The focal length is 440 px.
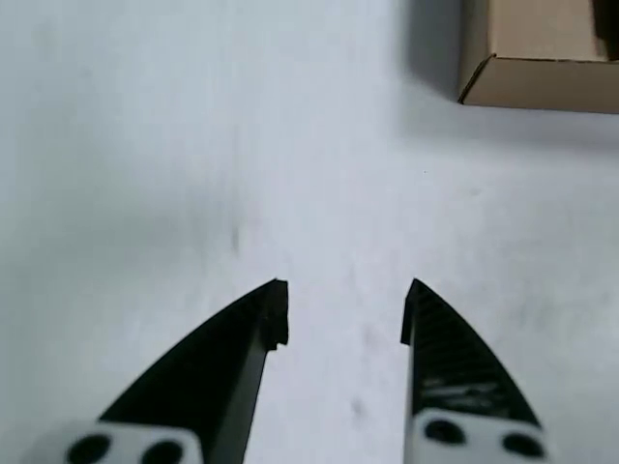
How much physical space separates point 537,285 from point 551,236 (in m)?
0.03

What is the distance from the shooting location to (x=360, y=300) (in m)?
0.23

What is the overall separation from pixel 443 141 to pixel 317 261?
0.09m

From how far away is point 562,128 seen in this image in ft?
0.76

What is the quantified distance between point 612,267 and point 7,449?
0.33 meters

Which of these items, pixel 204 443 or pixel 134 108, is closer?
pixel 204 443

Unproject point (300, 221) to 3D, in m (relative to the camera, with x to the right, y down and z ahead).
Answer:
(-0.005, -0.005, 0.235)

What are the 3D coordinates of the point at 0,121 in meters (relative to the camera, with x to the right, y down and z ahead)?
(-0.185, -0.066, 0.262)

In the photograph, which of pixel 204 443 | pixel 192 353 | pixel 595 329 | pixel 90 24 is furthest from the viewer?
pixel 90 24

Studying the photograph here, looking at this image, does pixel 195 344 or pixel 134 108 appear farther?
pixel 134 108

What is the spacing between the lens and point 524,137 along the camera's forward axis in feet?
0.76

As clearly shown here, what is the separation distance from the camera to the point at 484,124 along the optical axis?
0.776ft

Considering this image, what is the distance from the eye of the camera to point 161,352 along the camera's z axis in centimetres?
23.1

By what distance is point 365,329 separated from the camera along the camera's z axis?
224mm

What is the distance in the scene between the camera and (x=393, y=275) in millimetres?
227

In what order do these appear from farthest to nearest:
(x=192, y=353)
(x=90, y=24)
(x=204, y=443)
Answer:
(x=90, y=24) > (x=192, y=353) > (x=204, y=443)

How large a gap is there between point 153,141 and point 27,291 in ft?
0.36

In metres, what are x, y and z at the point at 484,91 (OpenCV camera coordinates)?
(0.090, -0.072, 0.224)

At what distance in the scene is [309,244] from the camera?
233mm

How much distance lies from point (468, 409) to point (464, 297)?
0.15m

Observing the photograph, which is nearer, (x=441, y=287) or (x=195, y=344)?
(x=195, y=344)

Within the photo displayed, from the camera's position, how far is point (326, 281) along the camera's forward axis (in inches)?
9.02

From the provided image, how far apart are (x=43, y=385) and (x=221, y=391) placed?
0.20 meters
